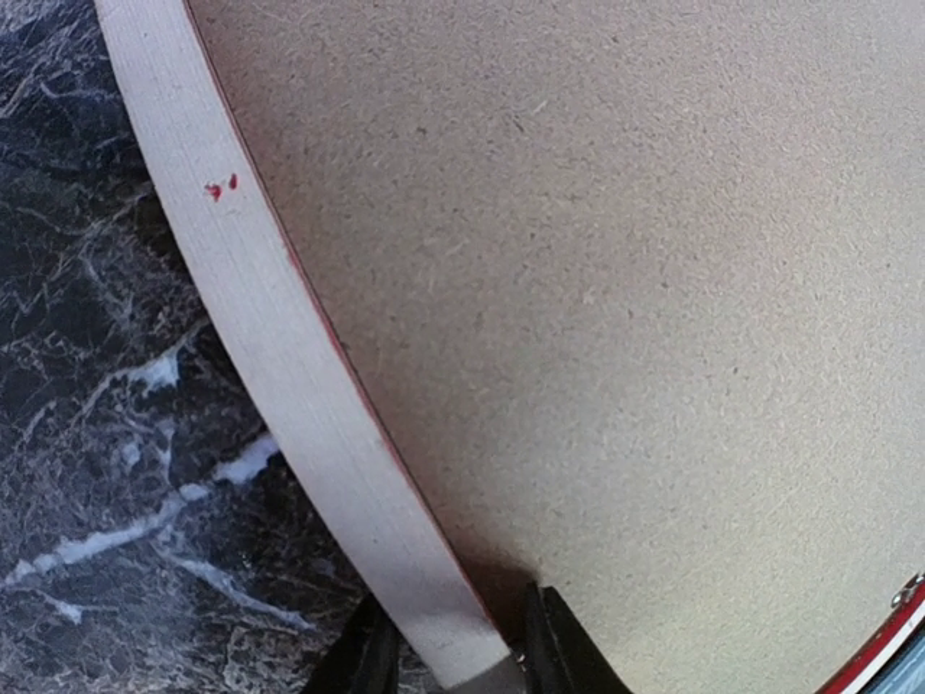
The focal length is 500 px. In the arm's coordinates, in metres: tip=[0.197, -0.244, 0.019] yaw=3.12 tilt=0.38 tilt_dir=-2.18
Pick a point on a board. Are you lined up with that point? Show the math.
Board: at (249, 275)
Spot straight below the gripper: (461, 612)
Offset right in the image ≈ -0.033 m
Offset up in the image ≈ 0.067 m
Image right, in the arm's axes = (cos(yaw), sin(yaw)) = (cos(3.12), sin(3.12)) = (-1.000, 0.022)
Image up, in the arm's axes = (-sin(yaw), cos(yaw)) = (-0.022, -1.000)
Move = offset right × image right + offset up × image up = -0.033 × (-1.000, 0.022) + 0.067 × (-0.022, -1.000) = (0.032, -0.068) m
Target = tip + move = (0.197, -0.244) + (0.032, -0.068) = (0.229, -0.312) m
Distance to move = √(0.032² + (-0.068)²) = 0.075 m
Lined up (within 0.02 m)? 0.075 ≥ 0.02, so no
